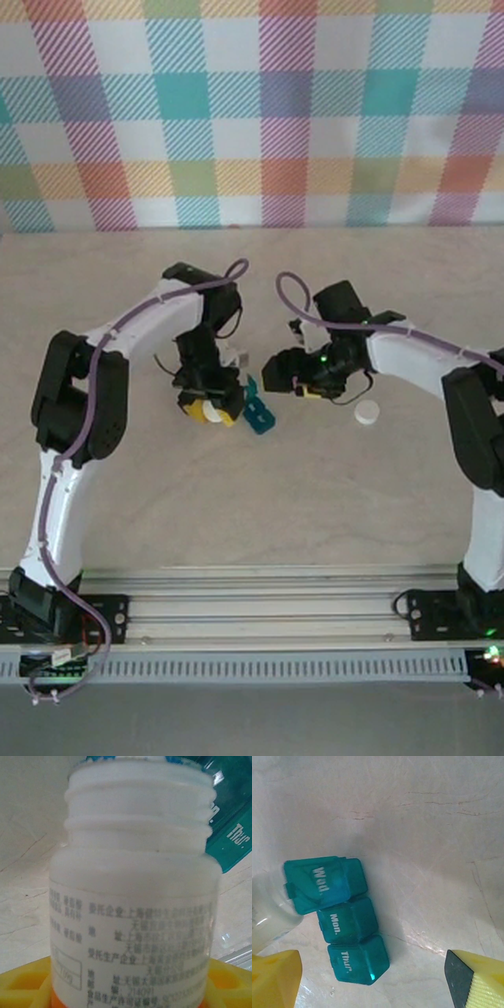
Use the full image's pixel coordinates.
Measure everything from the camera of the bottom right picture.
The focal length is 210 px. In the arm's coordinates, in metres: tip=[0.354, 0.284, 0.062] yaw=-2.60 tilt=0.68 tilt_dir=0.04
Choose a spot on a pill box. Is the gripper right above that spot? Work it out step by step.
Pill box: pixel (347, 921)
Where the gripper would land: (417, 927)
Error right in the image: about -0.039 m
Error up in the image: about 0.003 m
Image right, in the arm's axes = (cos(yaw), sin(yaw)) = (cos(-2.60), sin(-2.60)) = (-0.857, -0.516)
Image up, in the arm's axes = (-sin(yaw), cos(yaw)) = (0.516, -0.857)
Move = error right * image right + error up * image up = -0.039 * (-0.857, -0.516) + 0.003 * (0.516, -0.857) = (0.035, 0.018) m
Goal = tip + move = (0.354, 0.284) + (0.035, 0.018) = (0.389, 0.302) m
Length of the move = sqrt(0.035^2 + 0.018^2) = 0.039 m
Lined up (within 0.02 m)? 0.039 >= 0.02, so no
